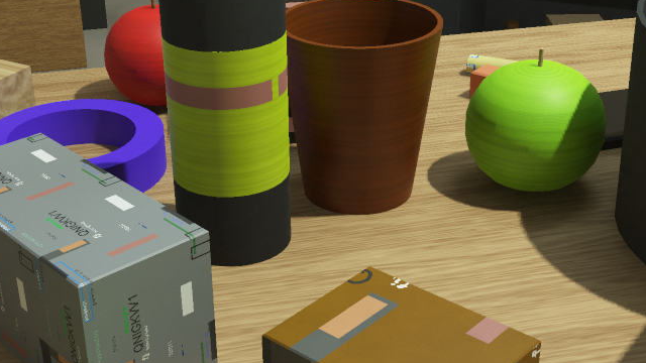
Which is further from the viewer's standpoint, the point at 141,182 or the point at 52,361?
the point at 141,182

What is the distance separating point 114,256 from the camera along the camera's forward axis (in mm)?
405

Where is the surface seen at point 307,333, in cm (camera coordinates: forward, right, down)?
(43.1, -0.6, 6.3)

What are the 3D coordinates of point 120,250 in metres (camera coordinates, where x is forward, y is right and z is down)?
(0.409, -0.080, 0.027)

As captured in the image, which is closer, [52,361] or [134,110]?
[52,361]

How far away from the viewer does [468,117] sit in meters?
0.588

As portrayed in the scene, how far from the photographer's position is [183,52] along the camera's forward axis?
1.584ft

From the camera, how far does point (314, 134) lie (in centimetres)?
55.8

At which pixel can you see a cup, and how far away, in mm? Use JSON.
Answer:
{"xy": [359, 97], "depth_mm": 535}

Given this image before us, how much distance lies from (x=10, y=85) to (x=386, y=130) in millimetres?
253

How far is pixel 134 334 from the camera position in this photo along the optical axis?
1.357 feet

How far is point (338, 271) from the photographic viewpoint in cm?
52.5

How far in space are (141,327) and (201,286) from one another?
3.1 cm

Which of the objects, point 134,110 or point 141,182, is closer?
point 141,182

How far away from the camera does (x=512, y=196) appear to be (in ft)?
1.953

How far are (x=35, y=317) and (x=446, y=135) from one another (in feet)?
1.062

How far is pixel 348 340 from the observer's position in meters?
0.427

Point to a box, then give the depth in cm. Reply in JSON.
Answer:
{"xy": [76, 274], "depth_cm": 39.3}

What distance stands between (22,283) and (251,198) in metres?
0.129
